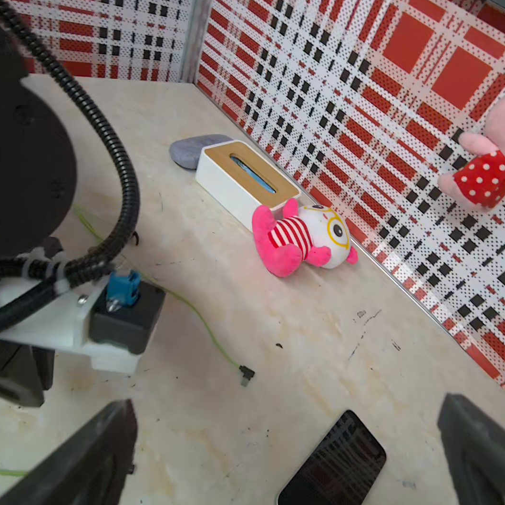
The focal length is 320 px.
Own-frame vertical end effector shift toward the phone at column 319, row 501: Down.
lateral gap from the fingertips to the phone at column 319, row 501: Right: 1.4 inches.
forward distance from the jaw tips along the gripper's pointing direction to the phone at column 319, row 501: 5.1 inches.
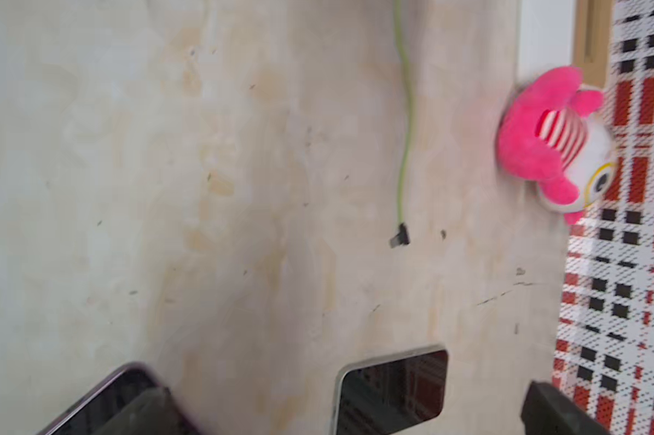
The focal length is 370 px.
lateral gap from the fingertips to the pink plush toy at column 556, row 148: Right: 8.8 inches.
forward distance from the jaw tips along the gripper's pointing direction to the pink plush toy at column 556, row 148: 12.4 inches.
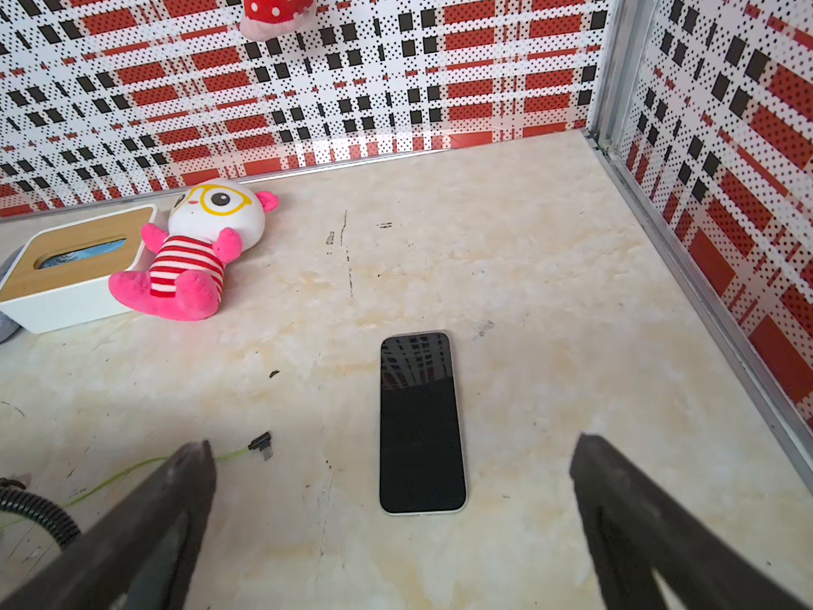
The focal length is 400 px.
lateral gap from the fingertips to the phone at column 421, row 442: Right: 1.0 inches.
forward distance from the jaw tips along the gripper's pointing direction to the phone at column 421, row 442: 6.9 inches.
